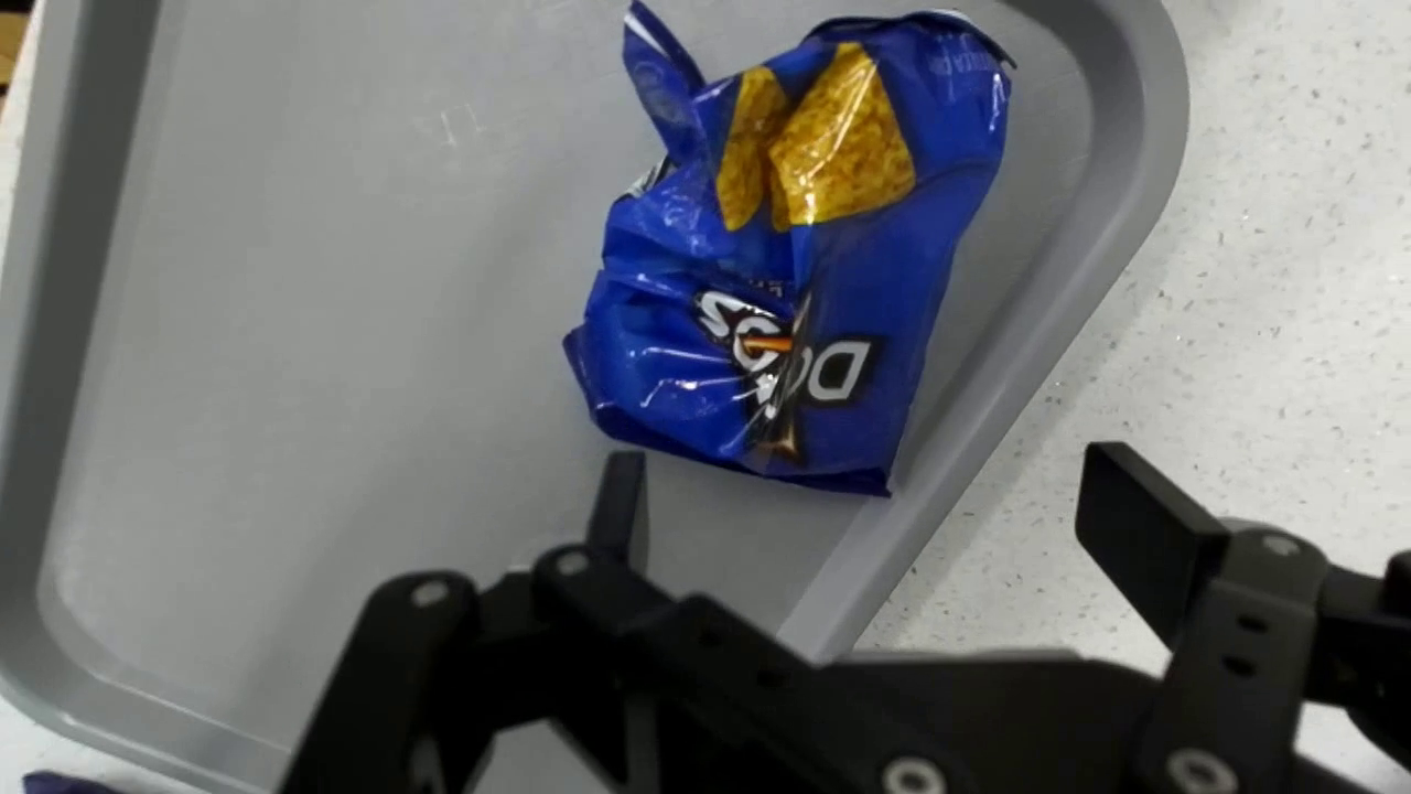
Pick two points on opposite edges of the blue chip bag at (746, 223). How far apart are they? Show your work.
True size ≈ 9.2 cm
Edges: (617, 199), (950, 263)
Size in the image = √((950 - 617)² + (263 - 199)²) = 339 px
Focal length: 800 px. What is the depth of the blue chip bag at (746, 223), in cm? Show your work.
Distance = focal length × true size / size in the image = 800 × 9.2 / 339 = 21.7 cm
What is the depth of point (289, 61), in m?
0.239
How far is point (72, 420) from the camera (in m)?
0.287
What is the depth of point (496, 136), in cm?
24.5
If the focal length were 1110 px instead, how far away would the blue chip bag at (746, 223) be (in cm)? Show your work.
Distance = focal length × true size / size in the image = 1110 × 9.2 / 339 = 30.1 cm
